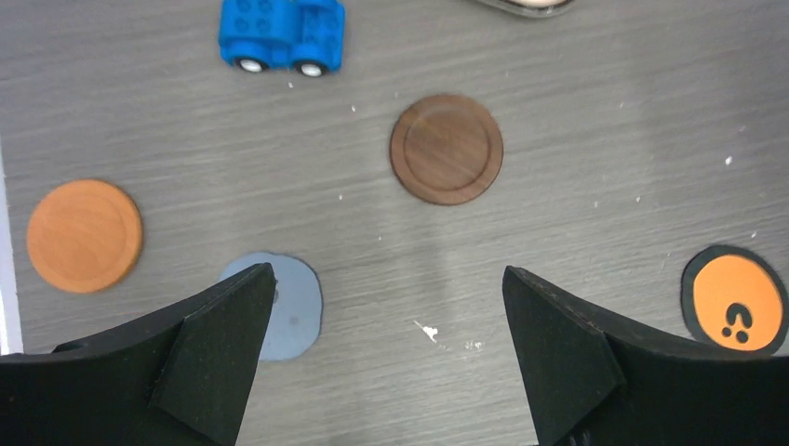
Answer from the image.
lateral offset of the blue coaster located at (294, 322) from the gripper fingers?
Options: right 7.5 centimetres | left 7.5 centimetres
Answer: left 7.5 centimetres
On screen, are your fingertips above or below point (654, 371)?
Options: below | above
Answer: above
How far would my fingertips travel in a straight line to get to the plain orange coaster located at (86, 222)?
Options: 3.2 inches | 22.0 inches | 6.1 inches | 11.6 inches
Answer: 11.6 inches
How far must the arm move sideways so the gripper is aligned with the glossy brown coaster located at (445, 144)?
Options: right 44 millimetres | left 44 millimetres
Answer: right 44 millimetres
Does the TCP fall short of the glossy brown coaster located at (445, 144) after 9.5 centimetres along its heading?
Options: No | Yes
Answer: Yes
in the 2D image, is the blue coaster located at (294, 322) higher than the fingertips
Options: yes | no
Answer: no
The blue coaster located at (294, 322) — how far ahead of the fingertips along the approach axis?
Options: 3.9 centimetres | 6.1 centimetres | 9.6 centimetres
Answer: 6.1 centimetres
